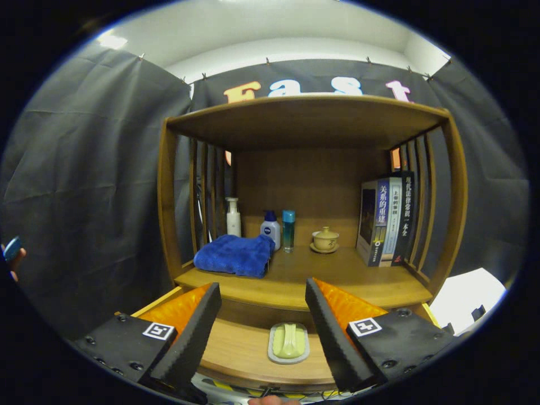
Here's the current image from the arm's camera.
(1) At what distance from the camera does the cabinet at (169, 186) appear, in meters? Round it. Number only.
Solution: 0.34
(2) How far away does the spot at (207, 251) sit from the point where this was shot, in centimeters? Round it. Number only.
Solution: 42
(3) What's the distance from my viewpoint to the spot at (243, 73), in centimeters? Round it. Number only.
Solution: 103
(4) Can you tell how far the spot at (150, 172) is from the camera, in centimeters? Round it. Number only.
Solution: 86
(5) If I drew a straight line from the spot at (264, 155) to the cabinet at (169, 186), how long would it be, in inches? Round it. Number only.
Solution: 16
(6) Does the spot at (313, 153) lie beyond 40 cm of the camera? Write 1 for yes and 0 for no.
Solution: 1
